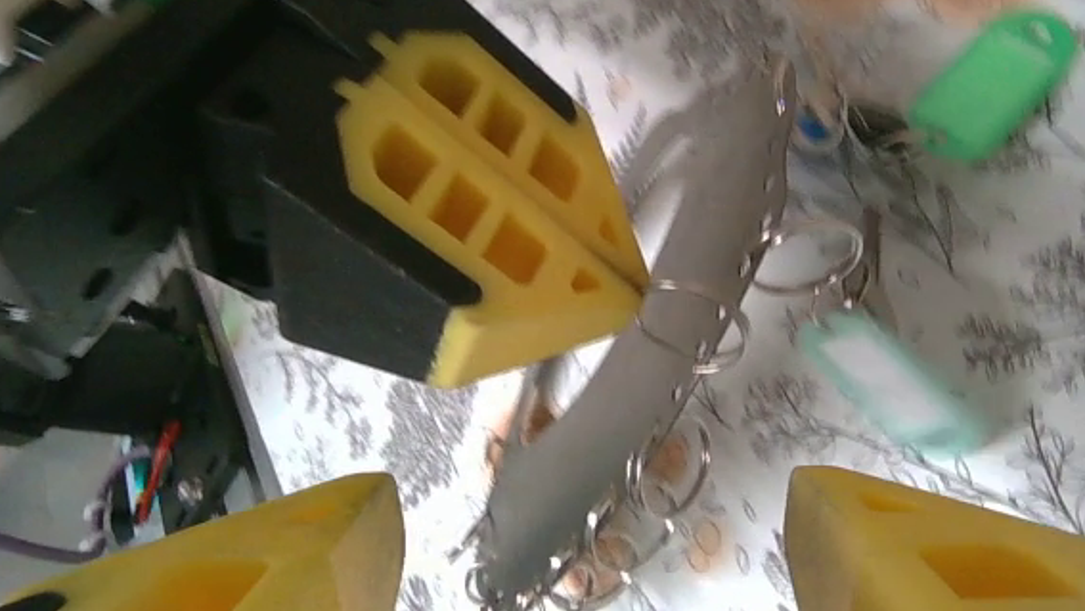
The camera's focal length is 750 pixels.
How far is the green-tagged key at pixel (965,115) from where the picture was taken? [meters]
0.185
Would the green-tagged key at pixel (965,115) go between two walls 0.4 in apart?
no
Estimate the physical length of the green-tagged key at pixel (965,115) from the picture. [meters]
0.045
